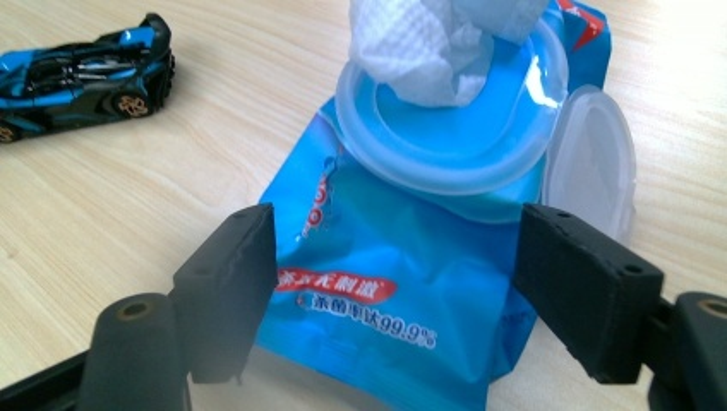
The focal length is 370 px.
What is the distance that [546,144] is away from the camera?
127mm

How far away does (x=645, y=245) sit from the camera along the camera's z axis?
17.9cm

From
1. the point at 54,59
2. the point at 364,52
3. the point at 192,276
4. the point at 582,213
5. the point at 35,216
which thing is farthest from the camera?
the point at 54,59

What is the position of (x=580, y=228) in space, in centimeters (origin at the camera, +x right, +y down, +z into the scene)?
(4.7, 0.5, 8.1)

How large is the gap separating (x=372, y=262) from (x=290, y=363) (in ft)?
0.216

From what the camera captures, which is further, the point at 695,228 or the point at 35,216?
the point at 35,216

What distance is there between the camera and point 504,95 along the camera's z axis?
0.451 ft

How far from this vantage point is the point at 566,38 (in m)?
0.167

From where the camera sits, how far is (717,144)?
0.677 ft

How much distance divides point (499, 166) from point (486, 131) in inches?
0.60

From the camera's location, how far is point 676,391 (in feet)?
0.199

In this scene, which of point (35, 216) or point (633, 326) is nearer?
point (633, 326)

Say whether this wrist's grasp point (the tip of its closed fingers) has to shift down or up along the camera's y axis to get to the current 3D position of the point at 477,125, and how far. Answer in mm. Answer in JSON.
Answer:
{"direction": "up", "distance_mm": 34}

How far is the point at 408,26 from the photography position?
0.393 ft

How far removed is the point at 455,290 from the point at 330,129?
7.7cm

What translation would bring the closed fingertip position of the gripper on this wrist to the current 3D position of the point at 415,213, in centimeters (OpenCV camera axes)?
(1.1, -0.3, 2.5)

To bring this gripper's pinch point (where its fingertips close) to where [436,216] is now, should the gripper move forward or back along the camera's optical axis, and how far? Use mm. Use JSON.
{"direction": "forward", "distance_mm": 24}

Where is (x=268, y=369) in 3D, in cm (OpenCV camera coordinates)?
(-4.2, 7.3, 16.4)

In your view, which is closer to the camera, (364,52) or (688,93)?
(364,52)

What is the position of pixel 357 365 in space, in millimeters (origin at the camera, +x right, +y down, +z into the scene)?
(-2, 56, 130)

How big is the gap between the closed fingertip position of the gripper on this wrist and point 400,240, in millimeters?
28

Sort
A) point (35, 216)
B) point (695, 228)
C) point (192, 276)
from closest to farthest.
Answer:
point (192, 276)
point (695, 228)
point (35, 216)

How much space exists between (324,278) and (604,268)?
0.300 ft

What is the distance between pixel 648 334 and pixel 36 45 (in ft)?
1.434

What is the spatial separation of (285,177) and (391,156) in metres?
0.055

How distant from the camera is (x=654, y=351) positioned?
65 millimetres

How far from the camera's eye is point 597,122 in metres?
0.153
